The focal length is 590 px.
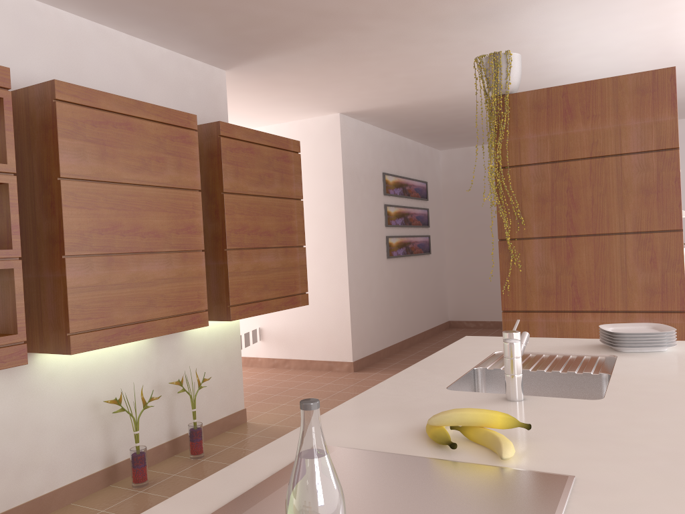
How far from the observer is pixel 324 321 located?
586 centimetres

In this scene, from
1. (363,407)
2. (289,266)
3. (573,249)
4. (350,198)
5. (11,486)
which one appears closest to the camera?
(363,407)

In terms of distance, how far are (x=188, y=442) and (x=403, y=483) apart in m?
2.83

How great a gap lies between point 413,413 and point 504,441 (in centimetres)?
35

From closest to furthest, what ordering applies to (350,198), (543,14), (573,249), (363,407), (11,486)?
1. (363,407)
2. (11,486)
3. (573,249)
4. (543,14)
5. (350,198)

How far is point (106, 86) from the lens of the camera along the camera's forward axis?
10.7 feet

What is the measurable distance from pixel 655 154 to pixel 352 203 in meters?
3.26

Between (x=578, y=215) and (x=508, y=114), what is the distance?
660 millimetres

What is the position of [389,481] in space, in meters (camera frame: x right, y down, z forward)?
(0.08, 0.38, 1.00)

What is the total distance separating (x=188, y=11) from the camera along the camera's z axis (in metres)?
3.14

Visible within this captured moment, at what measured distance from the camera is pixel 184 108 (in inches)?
150

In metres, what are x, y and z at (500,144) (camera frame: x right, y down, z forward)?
(0.87, -0.62, 3.27)

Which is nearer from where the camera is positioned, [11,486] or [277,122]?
[11,486]

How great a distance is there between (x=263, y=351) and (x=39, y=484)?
136 inches

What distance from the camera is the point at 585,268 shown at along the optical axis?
3.11 m

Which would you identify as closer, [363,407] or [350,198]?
[363,407]

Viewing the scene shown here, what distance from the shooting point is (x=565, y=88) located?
3.13 m

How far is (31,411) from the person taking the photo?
9.20 feet

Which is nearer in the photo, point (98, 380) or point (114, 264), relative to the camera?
point (114, 264)

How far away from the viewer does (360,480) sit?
3.32 ft

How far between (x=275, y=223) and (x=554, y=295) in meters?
1.84

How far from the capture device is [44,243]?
8.67 ft

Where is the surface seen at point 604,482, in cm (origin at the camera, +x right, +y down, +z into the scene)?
(43, 37, 96)
